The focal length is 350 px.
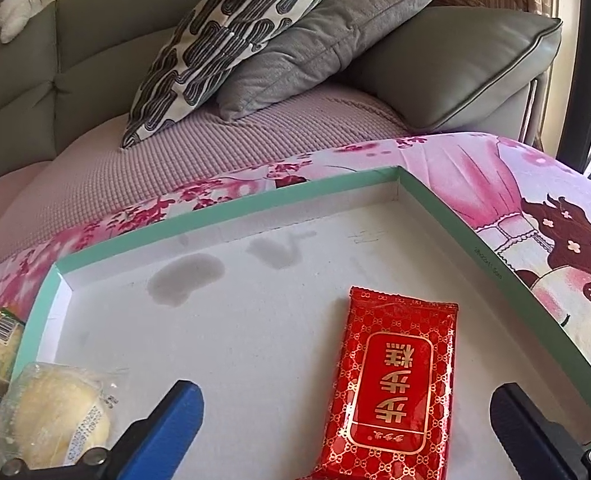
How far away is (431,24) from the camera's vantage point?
16.57 inches

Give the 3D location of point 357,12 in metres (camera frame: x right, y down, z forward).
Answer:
(0.075, -0.338, 0.423)

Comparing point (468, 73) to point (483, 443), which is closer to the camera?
point (483, 443)

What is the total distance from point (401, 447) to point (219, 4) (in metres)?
0.49

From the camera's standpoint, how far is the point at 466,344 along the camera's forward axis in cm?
15.5

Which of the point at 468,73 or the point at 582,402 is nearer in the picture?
the point at 582,402

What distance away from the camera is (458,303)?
7.00 inches

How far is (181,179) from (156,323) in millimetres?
207

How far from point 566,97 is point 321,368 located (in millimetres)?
921

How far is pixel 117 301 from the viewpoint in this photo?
0.22 m

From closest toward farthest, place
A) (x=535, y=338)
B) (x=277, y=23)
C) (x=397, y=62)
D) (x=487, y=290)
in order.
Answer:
(x=535, y=338)
(x=487, y=290)
(x=277, y=23)
(x=397, y=62)

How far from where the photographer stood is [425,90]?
40.6 centimetres

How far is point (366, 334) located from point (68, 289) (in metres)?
0.23

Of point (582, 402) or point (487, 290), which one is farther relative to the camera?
point (487, 290)

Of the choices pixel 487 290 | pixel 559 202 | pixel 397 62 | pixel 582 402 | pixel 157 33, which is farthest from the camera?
pixel 157 33

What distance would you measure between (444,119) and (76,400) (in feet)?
1.48

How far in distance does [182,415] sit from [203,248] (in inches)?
6.77

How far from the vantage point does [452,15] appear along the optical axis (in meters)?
0.41

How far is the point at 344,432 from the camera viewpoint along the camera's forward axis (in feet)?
0.40

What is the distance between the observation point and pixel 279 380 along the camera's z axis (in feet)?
0.52

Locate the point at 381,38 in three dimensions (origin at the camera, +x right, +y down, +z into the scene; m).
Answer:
(0.121, -0.321, 0.465)

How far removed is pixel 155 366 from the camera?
0.576ft

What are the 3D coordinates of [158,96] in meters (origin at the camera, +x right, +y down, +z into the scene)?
(-0.204, -0.211, 0.448)
